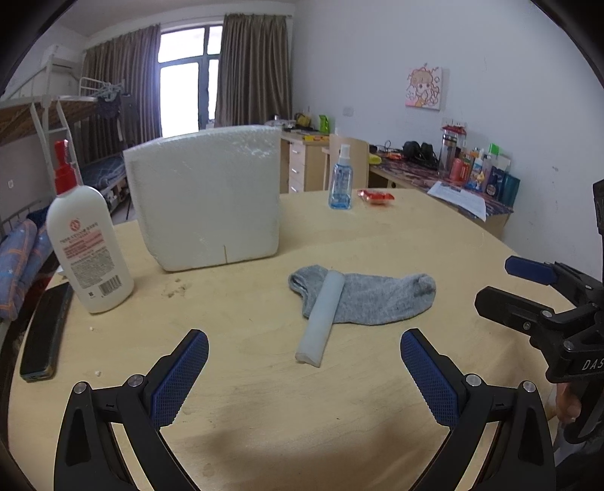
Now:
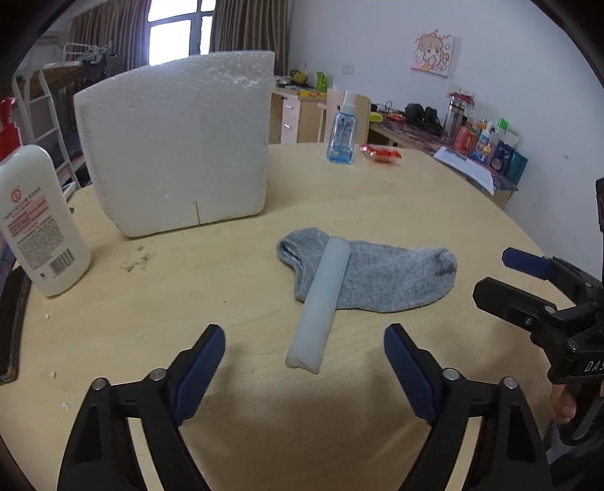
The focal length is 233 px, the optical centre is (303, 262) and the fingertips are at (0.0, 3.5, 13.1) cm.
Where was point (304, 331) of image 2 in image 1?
[309, 337]
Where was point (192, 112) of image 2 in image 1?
[221, 176]
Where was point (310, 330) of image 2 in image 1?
[313, 337]
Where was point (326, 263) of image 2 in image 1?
[325, 290]
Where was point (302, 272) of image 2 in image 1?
[307, 297]
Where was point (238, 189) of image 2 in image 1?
[257, 236]
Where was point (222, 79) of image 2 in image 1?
[243, 151]
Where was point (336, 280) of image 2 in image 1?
[333, 302]
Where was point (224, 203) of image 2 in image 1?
[246, 246]
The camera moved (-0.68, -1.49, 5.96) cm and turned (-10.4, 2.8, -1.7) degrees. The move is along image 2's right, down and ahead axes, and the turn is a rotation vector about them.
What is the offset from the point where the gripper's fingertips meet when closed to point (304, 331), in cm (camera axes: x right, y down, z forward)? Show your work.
Match in image 1: (309, 337)
Lens distortion: small
With the camera's turn undone = (309, 337) rotated by (10.4, -2.8, 1.7) degrees = (296, 292)
Shift in y = 292 - 331 = -39 px
Pixels from centre = 292 - 262 = 30 px
Depth = (focal length · move down - pixels from centre · move ahead) / shift = (233 · (-1.49) - 30 · 5.96) / (-39) = (-347.17 - 178.8) / (-39) = -525.97 / (-39) = 13.5 cm
Right of the camera = (x - centre x) · depth / focal length = (304 - 303) · 13.5 / 233 = 0.1 cm
Down from the camera = (y - centre y) · depth / focal length = (331 - 262) · 13.5 / 233 = 4.0 cm
Offset = (right, down, depth) - fingertips = (0.1, 4.0, 13.5) - (0.0, 3.5, 13.1) = (0.1, 0.5, 0.4) cm
Between the fingers? yes
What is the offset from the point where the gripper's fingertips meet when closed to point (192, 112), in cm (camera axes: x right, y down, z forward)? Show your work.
Match in image 1: (221, 176)
Lens distortion: too large to triangulate
Estimated depth ≈ 13.6 cm
Right of the camera ≈ -8.5 cm
Down from the camera ≈ -11.6 cm
Offset = (right, down, depth) - fingertips = (-8.5, -11.6, 13.6) - (0.0, 3.5, 13.1) = (-8.5, -15.1, 0.5) cm
Between the fingers? no
